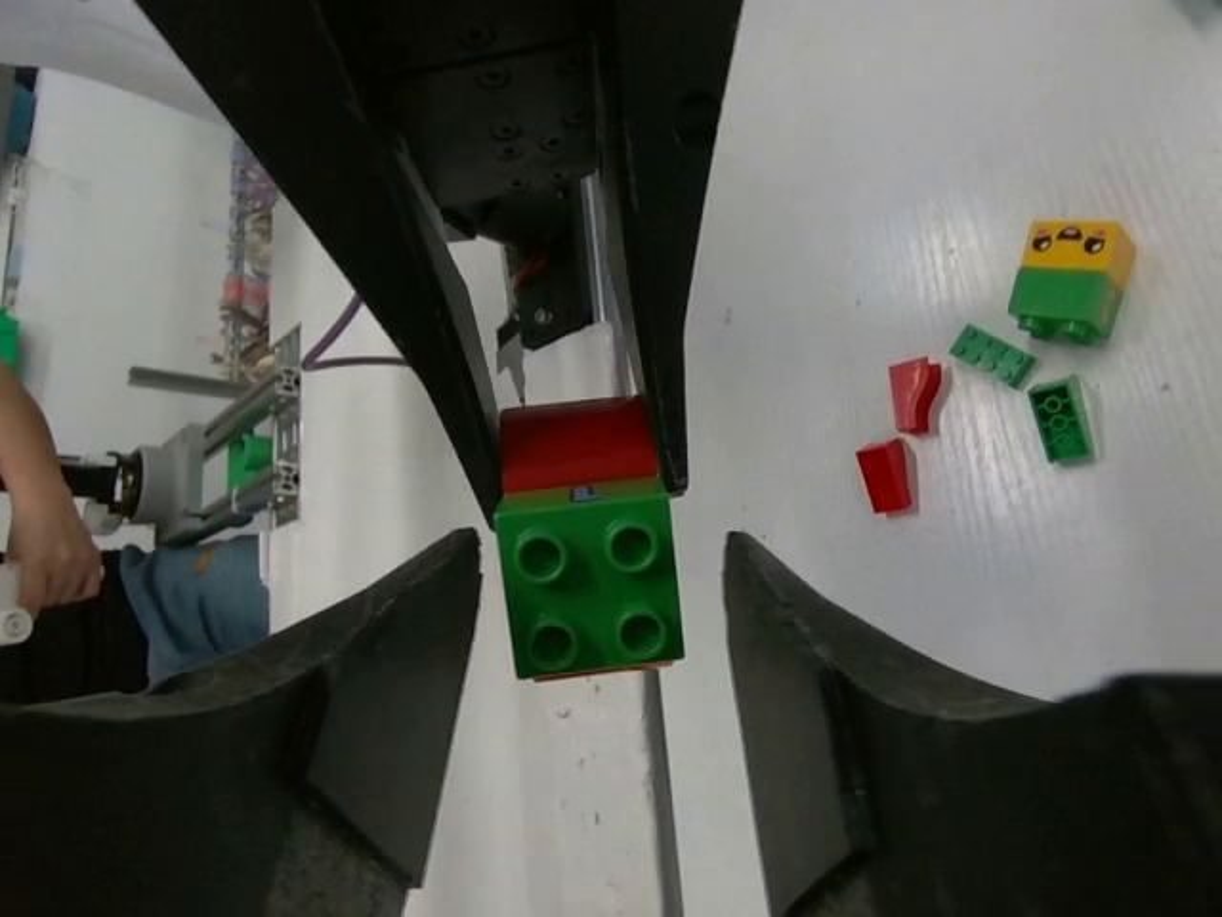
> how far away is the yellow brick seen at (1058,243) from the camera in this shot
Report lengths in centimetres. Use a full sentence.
The yellow brick seen at (1058,243) sits 29.3 cm from the camera.
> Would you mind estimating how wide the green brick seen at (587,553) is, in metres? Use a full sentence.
A grasp on the green brick seen at (587,553) requires a jaw opening of about 0.031 m.
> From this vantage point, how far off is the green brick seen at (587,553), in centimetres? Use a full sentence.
Along the camera's viewing axis, the green brick seen at (587,553) is 13.4 cm out.
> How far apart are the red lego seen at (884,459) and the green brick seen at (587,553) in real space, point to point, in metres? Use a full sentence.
Measured point to point, the red lego seen at (884,459) and the green brick seen at (587,553) are 0.252 m apart.
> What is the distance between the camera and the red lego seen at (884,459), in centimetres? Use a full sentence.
The camera is separated from the red lego seen at (884,459) by 35.0 cm.
